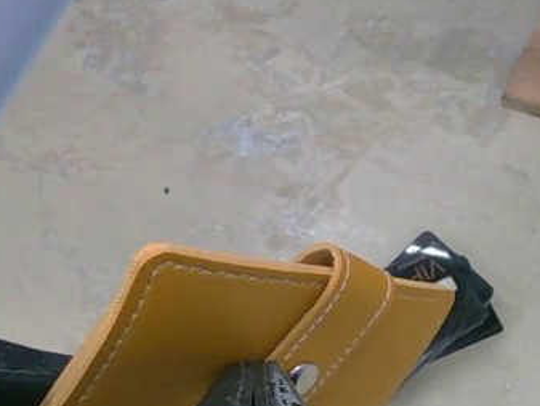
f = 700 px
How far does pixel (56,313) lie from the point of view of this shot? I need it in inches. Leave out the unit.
19.2
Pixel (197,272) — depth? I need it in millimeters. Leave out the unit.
122
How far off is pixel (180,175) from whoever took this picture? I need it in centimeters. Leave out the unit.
51.2
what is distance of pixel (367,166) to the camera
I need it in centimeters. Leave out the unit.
47.6
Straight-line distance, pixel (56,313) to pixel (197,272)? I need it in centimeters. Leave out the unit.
39.7
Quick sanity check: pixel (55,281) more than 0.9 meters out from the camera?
No
